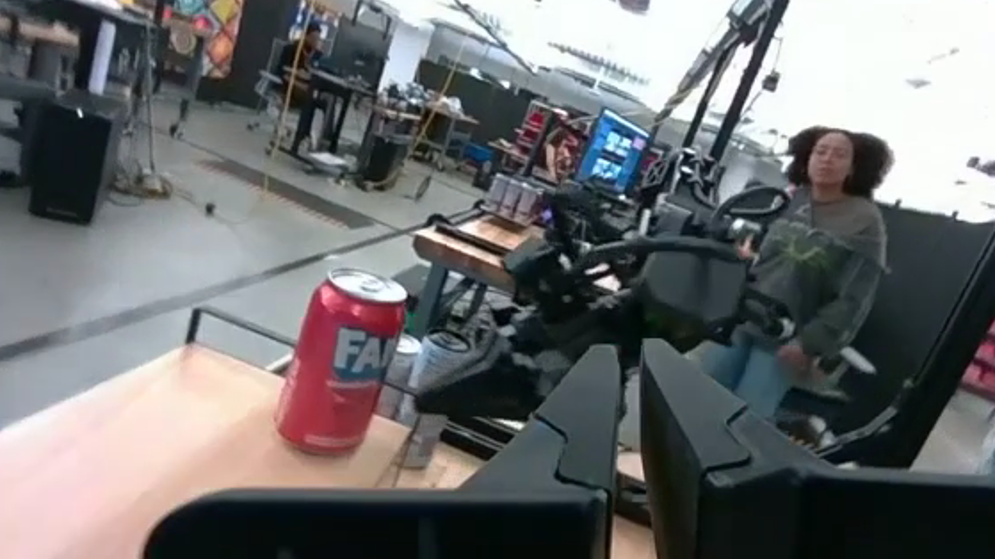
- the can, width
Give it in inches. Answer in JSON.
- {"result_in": 2.4}
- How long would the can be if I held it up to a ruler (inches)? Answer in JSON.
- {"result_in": 5.2}
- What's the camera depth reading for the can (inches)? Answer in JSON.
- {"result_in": 15.1}
